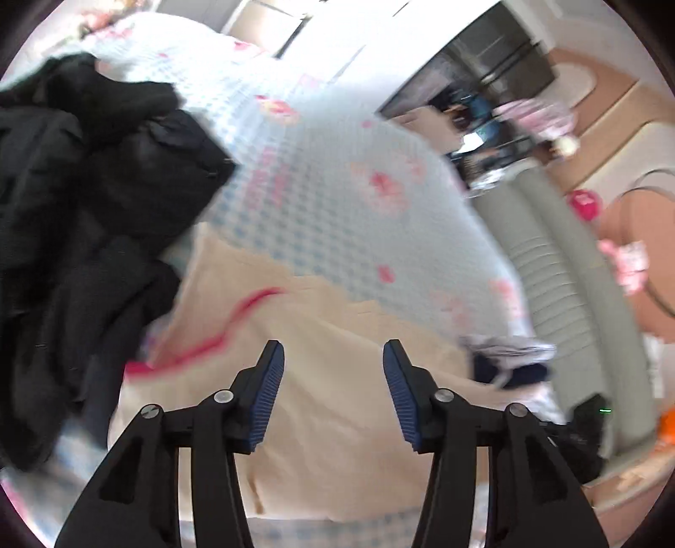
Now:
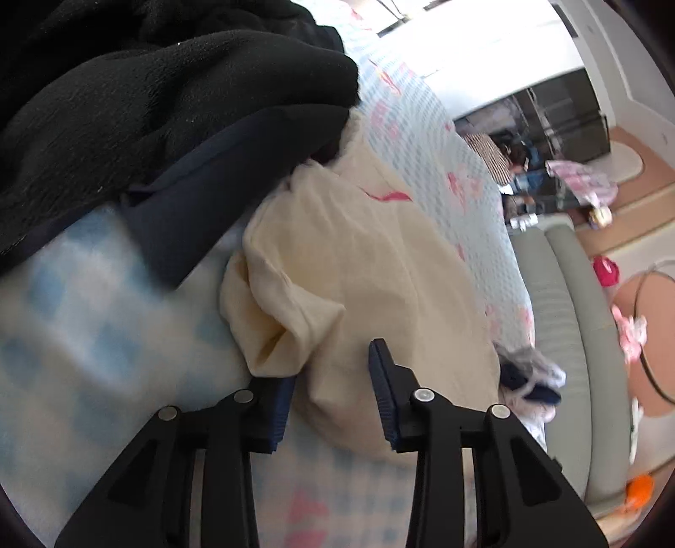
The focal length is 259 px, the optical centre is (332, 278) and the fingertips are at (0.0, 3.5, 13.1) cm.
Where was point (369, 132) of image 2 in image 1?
[237, 214]
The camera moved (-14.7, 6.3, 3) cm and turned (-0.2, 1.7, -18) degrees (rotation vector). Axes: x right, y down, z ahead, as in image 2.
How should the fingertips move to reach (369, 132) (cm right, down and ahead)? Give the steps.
In image 1: (237, 214)
Lens distortion: too large to triangulate
Estimated depth ~ 26.6 cm
Right of the camera ~ 4.3 cm
Down from the camera ~ -17.1 cm
From the fingertips = (right, down, depth) - fingertips = (4.3, -17.1, 26.6) - (0.0, 3.5, 13.1) = (4.3, -20.6, 13.5) cm
Would closing now pinch that exact spot? no
